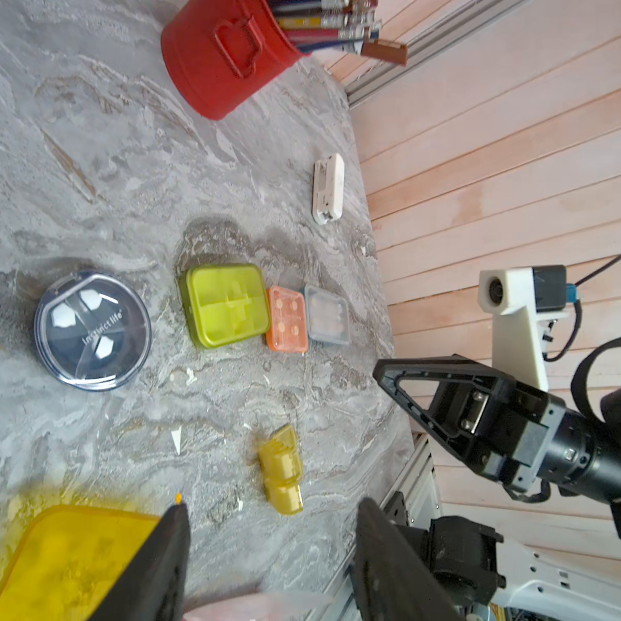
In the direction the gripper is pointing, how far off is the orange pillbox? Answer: About 27.5 cm.
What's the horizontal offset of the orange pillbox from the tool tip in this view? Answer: Right by 1.6 cm.
